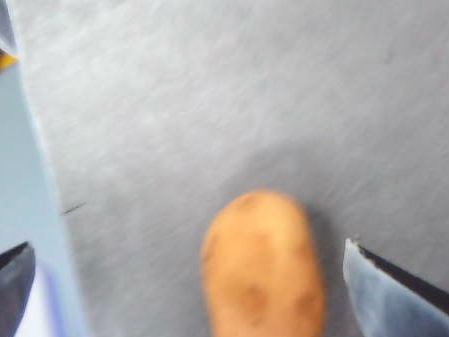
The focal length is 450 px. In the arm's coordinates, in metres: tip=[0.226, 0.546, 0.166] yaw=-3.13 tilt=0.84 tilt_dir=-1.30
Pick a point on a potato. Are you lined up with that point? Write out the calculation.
Potato: at (260, 265)
Going straight down, the gripper lands at: (249, 300)
Gap right in the picture ≈ 0.006 m
Gap up in the picture ≈ 0.017 m
Picture right, in the arm's axes = (cos(yaw), sin(yaw)) = (cos(-3.13), sin(-3.13)) = (-1.000, -0.012)
Picture up, in the arm's axes = (-sin(yaw), cos(yaw)) = (0.012, -1.000)
Move = gap right * picture right + gap up * picture up = 0.006 * (-1.000, -0.012) + 0.017 * (0.012, -1.000) = (-0.006, -0.017) m
Goal = tip + move = (0.226, 0.546) + (-0.006, -0.017) = (0.220, 0.529) m
Distance to move = sqrt((-0.006)^2 + (-0.017)^2) = 0.018 m
Lined up (within 0.02 m)? 0.018 < 0.02, so yes
